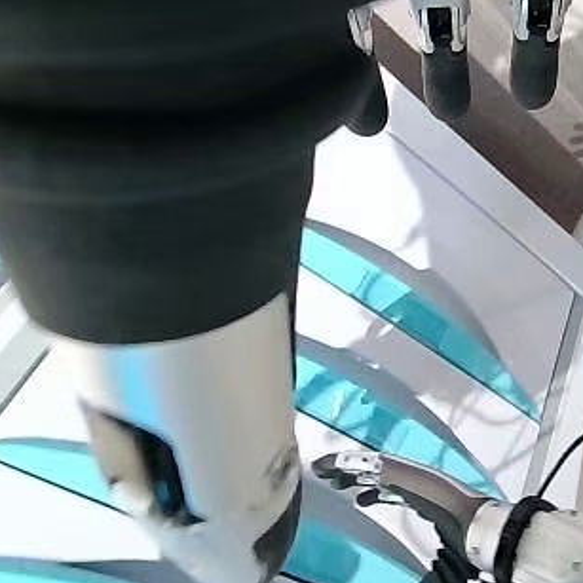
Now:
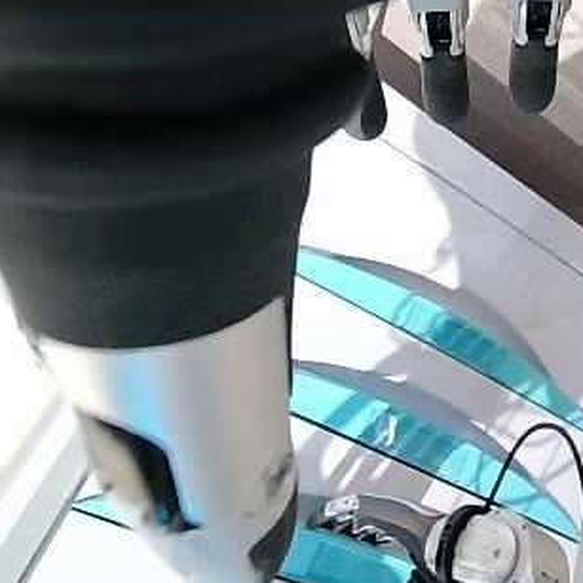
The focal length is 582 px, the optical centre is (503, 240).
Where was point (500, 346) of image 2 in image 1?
[459, 330]
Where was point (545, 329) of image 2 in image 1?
[500, 312]
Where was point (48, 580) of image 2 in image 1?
out of view
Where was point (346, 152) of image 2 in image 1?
hidden
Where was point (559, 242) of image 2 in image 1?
[522, 226]
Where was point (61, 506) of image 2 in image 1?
out of view
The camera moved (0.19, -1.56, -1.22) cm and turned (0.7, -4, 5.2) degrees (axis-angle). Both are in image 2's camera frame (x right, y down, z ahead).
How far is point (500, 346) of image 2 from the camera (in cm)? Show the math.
Same point in image 1: (459, 330)
Lens distortion: small
Corrected for the turn = (459, 330) rotated by (-0.7, 4, -5.2) degrees = (508, 339)
Disparity in x = 508 - 500 = 8 px, too small to triangulate
Estimated depth ≈ 67.1 cm
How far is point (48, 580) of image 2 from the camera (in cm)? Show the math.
Same point in image 1: out of view, so can't triangulate
Estimated depth ≈ 40.2 cm
